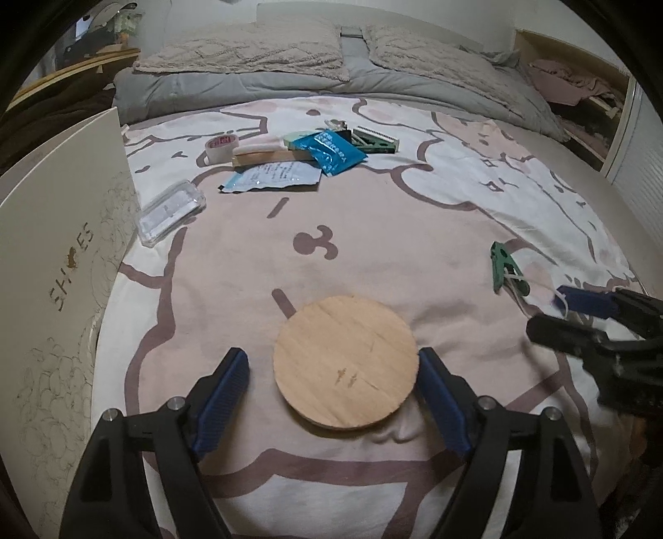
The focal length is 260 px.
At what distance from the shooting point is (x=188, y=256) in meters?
0.167

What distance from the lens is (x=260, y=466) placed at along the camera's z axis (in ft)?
0.285

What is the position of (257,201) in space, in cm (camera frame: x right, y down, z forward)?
(-6.3, -7.3, 21.1)

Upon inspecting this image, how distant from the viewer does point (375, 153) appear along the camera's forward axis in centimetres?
28.4

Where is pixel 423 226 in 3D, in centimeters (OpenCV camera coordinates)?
(7.7, -4.6, 19.2)

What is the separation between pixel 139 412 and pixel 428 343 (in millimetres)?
161

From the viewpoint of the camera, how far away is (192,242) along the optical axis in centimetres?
17.8

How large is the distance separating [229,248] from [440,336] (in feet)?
0.493

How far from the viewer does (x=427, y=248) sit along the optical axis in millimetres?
176

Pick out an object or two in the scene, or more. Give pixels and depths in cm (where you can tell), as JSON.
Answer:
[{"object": "clear plastic case", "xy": [170, 212]}, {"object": "clothespin", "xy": [504, 265], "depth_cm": 16.0}, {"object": "paper sachet", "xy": [276, 176], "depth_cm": 23.3}, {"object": "tape roll", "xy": [222, 145], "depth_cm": 25.6}, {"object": "round wooden disc", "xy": [345, 363], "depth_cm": 10.7}, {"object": "white shoe box", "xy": [54, 270]}]

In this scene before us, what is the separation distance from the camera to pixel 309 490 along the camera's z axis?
0.265 feet

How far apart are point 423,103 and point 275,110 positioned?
0.581 metres

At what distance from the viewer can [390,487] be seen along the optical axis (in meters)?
0.081

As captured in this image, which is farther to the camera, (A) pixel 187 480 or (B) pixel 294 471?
(B) pixel 294 471

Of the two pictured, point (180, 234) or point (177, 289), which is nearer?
point (177, 289)

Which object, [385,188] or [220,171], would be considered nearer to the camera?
[385,188]

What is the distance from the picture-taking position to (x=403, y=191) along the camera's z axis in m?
0.228

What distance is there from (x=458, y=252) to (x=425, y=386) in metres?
0.117
